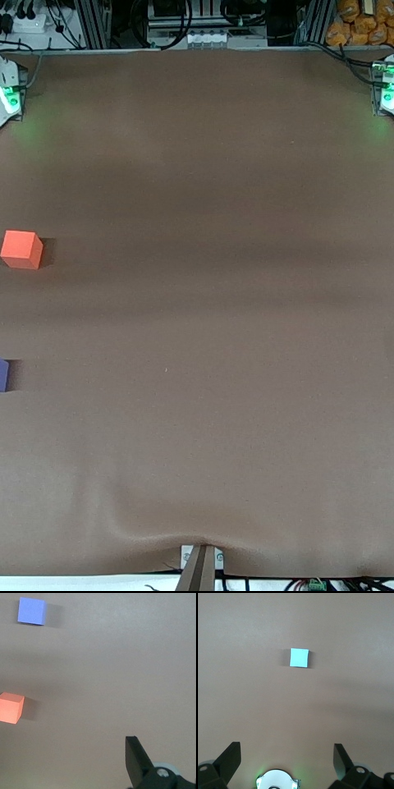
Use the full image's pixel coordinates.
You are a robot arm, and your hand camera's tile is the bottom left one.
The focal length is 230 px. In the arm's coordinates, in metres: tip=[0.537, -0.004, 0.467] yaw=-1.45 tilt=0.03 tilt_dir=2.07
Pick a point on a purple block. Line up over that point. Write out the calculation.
Purple block: at (31, 610)
Where the gripper would land: (73, 659)
Offset right in the image: about -0.101 m
Offset up in the image: about 0.130 m
Image right, in the arm's axes = (cos(yaw), sin(yaw)) = (cos(-1.45), sin(-1.45)) = (0.121, -0.993)
Image up, in the arm's axes = (-sin(yaw), cos(yaw)) = (0.993, 0.121)
Move = offset right * image right + offset up * image up = -0.101 * (0.121, -0.993) + 0.130 * (0.993, 0.121) = (0.117, 0.116) m
Target = tip + move = (0.537, -0.004) + (0.117, 0.116) = (0.654, 0.112) m
Distance to move = sqrt(0.117^2 + 0.116^2) = 0.165 m
Lined up already (within 0.02 m)? 0.165 >= 0.02, so no
